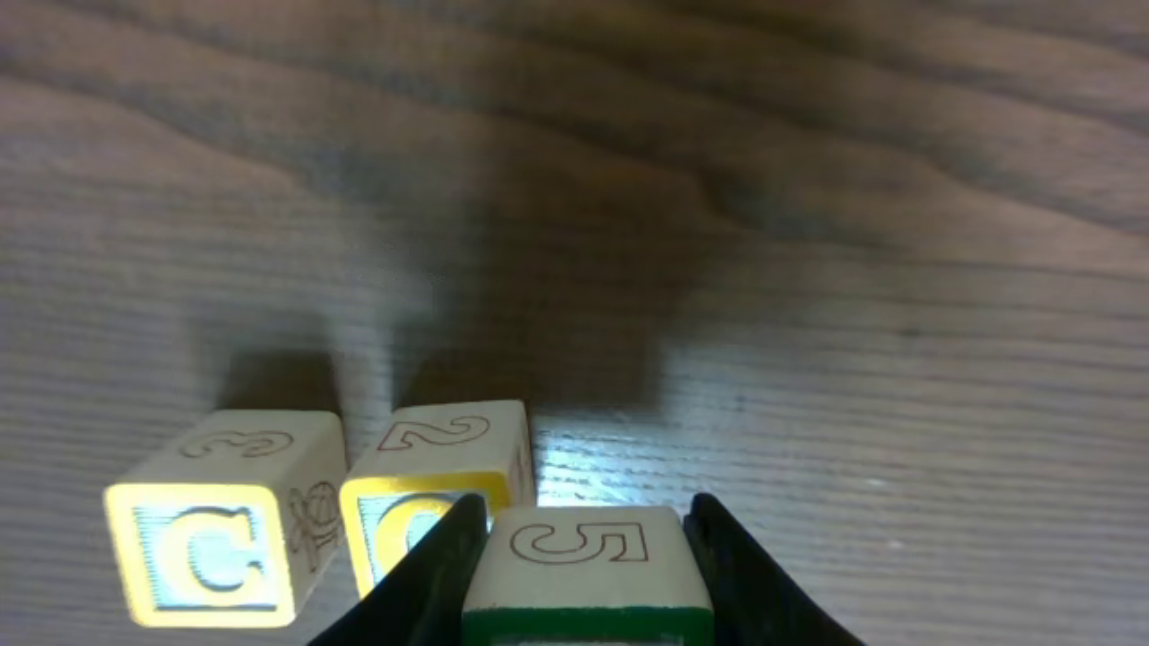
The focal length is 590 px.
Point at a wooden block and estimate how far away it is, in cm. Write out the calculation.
Pixel: (587, 576)
Edge pixels: (474, 576), (701, 576)
Apparent span = 701 - 474 = 227 px
Actual span ~ 2.9 cm
Depth = focal length * actual span / apparent span = 590 * 2.9 / 227 = 7.5 cm
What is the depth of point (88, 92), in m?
0.110
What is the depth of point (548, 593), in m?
0.071
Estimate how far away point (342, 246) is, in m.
0.118
